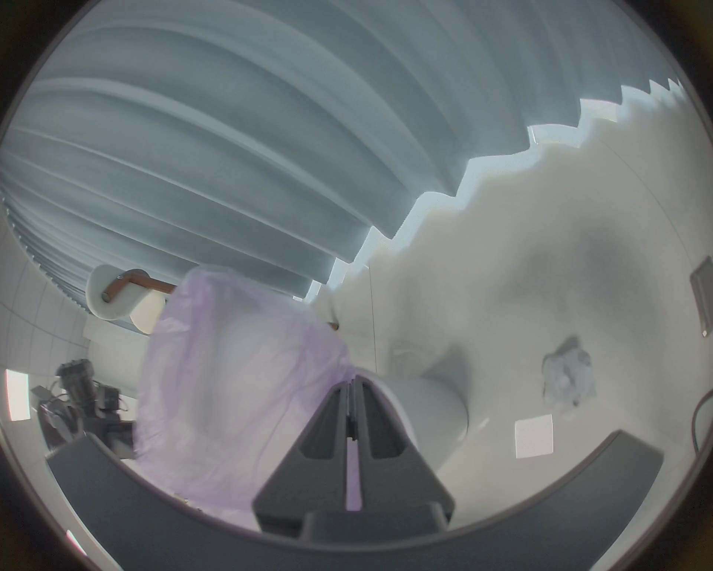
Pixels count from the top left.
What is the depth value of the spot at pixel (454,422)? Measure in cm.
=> Estimated at 25.7 centimeters.
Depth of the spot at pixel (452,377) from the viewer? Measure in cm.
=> Estimated at 35.2 centimeters.
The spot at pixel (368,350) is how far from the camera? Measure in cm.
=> The camera is 55.3 centimeters from the spot at pixel (368,350).
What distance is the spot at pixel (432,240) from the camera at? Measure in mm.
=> Estimated at 498 millimeters.
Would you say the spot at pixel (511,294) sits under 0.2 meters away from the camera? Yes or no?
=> No.
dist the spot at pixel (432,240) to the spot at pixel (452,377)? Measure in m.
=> Somewhere around 0.346 meters.
